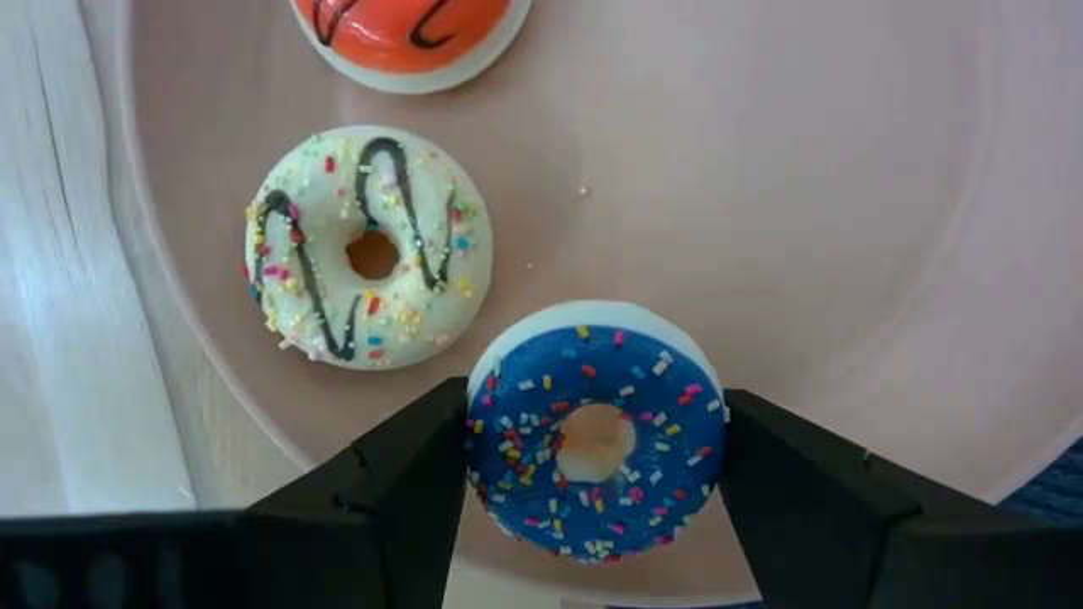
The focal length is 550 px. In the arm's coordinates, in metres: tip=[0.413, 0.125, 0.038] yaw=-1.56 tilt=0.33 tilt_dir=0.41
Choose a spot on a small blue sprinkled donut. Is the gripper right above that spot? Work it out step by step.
Small blue sprinkled donut: pixel (594, 444)
Where the gripper would land: (596, 405)
Offset right in the image ≈ 0.001 m
Offset up in the image ≈ -0.003 m
Image right, in the arm's axes = (cos(yaw), sin(yaw)) = (cos(-1.56), sin(-1.56)) = (0.011, -1.000)
Image up, in the arm's axes = (-sin(yaw), cos(yaw)) = (1.000, 0.011)
Move = offset right · image right + offset up · image up = 0.001 · (0.011, -1.000) + (-0.003) · (1.000, 0.011) = (-0.003, -0.001) m
Goal = tip + move = (0.413, 0.125) + (-0.003, -0.001) = (0.410, 0.124) m
Distance to move = √((-0.003)² + (-0.001)²) = 0.003 m
Lined up (within 0.02 m)? 0.003 < 0.02, so yes
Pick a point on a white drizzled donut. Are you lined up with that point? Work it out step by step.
White drizzled donut: pixel (368, 249)
Where the gripper would land: (596, 405)
Offset right in the image ≈ -0.045 m
Offset up in the image ≈ 0.031 m
Image right, in the arm's axes = (cos(yaw), sin(yaw)) = (cos(-1.56), sin(-1.56)) = (0.011, -1.000)
Image up, in the arm's axes = (-sin(yaw), cos(yaw)) = (1.000, 0.011)
Move = offset right · image right + offset up · image up = -0.045 · (0.011, -1.000) + 0.031 · (1.000, 0.011) = (0.031, 0.045) m
Goal = tip + move = (0.413, 0.125) + (0.031, 0.045) = (0.444, 0.170) m
Distance to move = √(0.031² + 0.045²) = 0.055 m
Lined up (within 0.02 m)? 0.055 ≥ 0.02, so no
